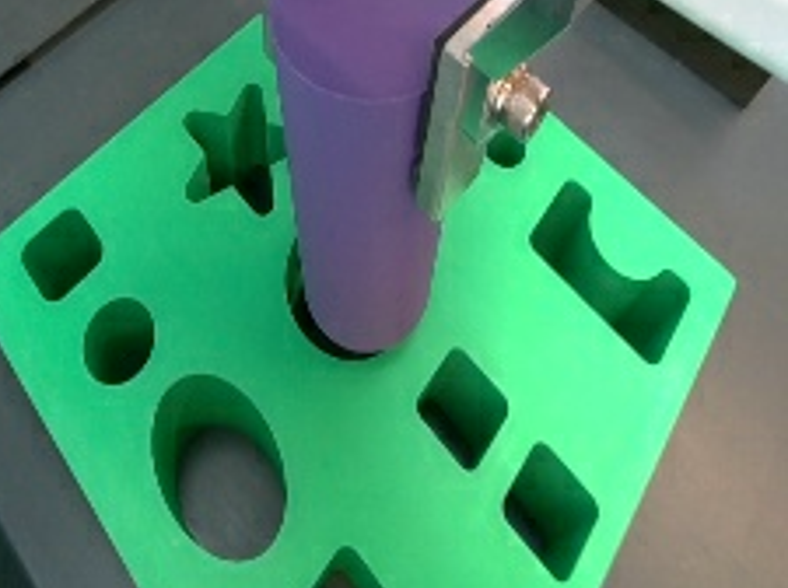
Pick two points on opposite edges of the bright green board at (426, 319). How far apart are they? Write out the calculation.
True span ≈ 23.1 cm
Endpoints: (133, 571), (606, 166)
Span in the image = √((606 − 133)² + (571 − 166)²) = 623 px
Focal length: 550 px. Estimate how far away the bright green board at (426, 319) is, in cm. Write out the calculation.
Depth = focal length × true span ÷ span in the image = 550 × 23.1 ÷ 623 = 20.4 cm
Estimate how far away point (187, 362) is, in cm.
20.6
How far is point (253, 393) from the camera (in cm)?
20.2
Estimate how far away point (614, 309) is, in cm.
24.8
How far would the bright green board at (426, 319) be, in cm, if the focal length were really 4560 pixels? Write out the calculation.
Depth = focal length × true span ÷ span in the image = 4560 × 23.1 ÷ 623 = 169.1 cm
